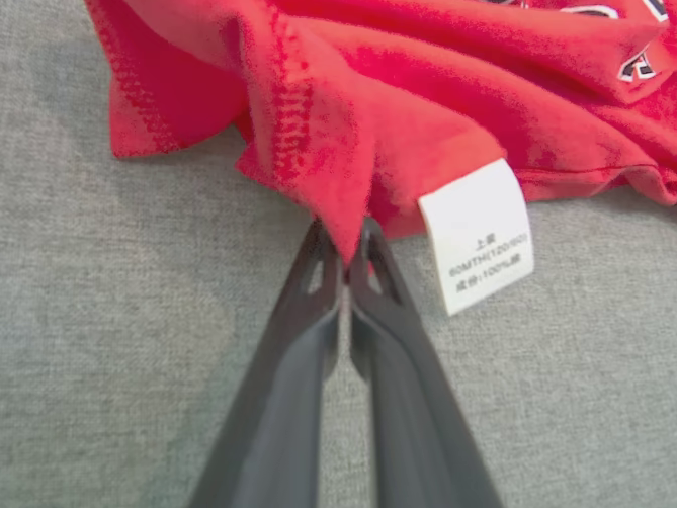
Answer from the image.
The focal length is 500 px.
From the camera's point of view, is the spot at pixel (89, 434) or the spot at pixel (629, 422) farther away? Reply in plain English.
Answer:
Farther: the spot at pixel (629, 422)
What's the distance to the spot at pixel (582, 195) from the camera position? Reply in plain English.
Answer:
Looks like 17.5 cm.
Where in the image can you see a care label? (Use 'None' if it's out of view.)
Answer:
(480, 236)
